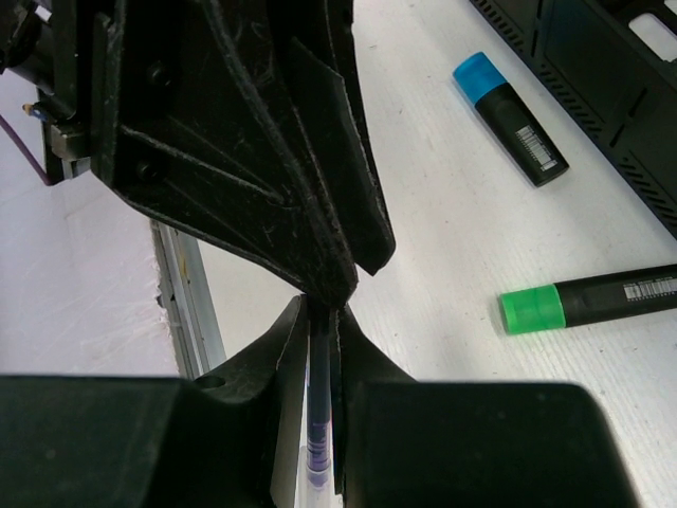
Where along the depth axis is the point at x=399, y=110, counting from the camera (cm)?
The estimated depth of the point at x=399, y=110 from the camera is 32.1 centimetres.

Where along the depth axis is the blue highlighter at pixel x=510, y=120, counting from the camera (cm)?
The estimated depth of the blue highlighter at pixel x=510, y=120 from the camera is 27.6 centimetres.

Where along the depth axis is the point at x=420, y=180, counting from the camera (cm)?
The estimated depth of the point at x=420, y=180 from the camera is 30.4 centimetres.

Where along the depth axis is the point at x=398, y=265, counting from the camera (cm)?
The estimated depth of the point at x=398, y=265 from the camera is 29.7 centimetres.

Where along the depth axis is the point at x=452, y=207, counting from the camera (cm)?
The estimated depth of the point at x=452, y=207 from the camera is 29.2 centimetres.

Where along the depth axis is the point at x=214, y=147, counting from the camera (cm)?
The estimated depth of the point at x=214, y=147 from the camera is 11.7 centimetres.

